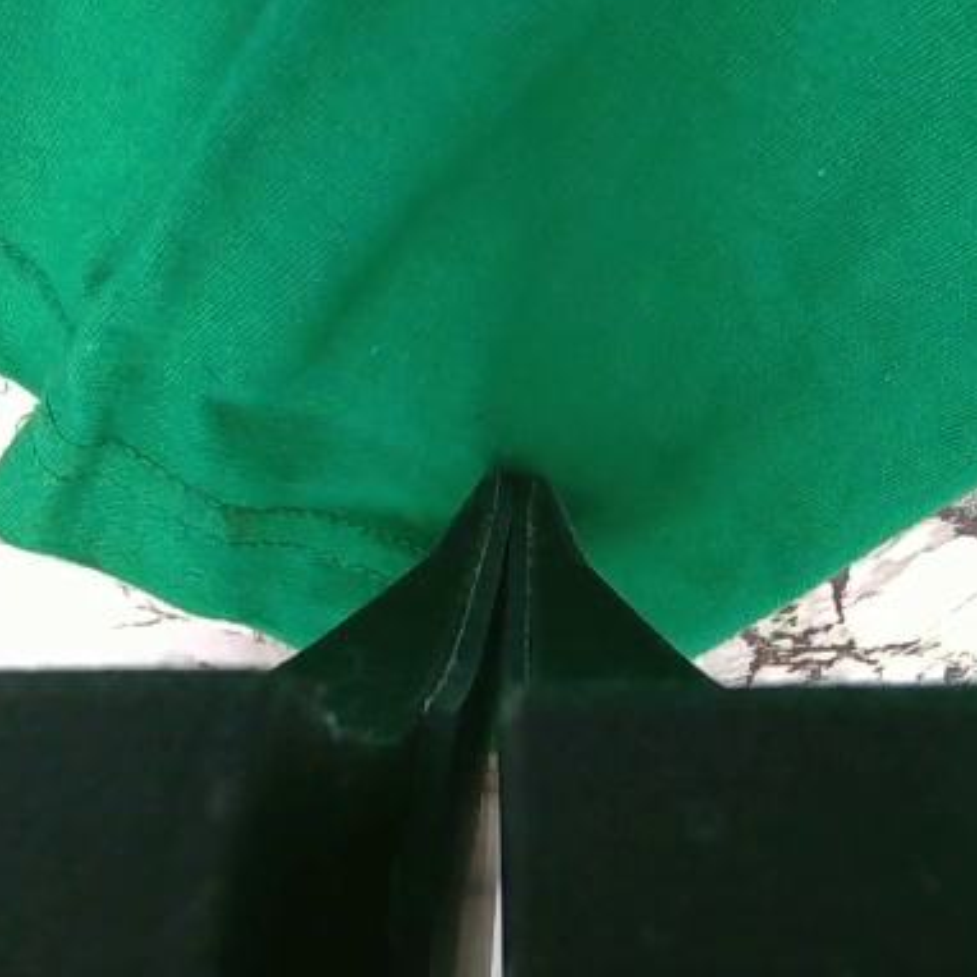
Relative to the jaws, the side-to-side position of the green cloth at x=630, y=134 is 0.6 in right.
The fingertips would come level with the green cloth at x=630, y=134 after a forward move of 0.4 in.
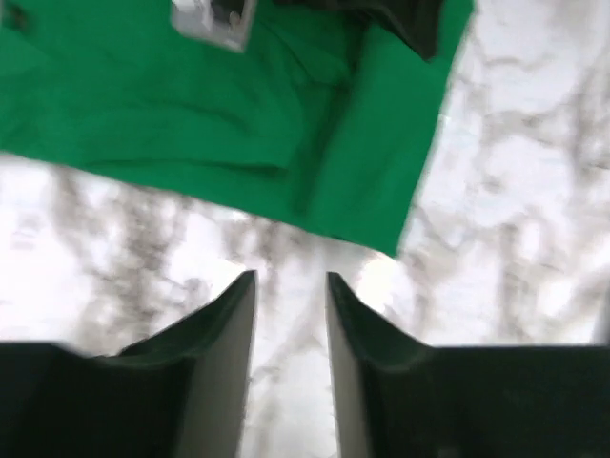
Relative to the jaws, the side-to-side position of the green t-shirt at x=238, y=123 is 1.7 in left.
The fingertips would come level with the green t-shirt at x=238, y=123 after a forward move of 6.0 in.
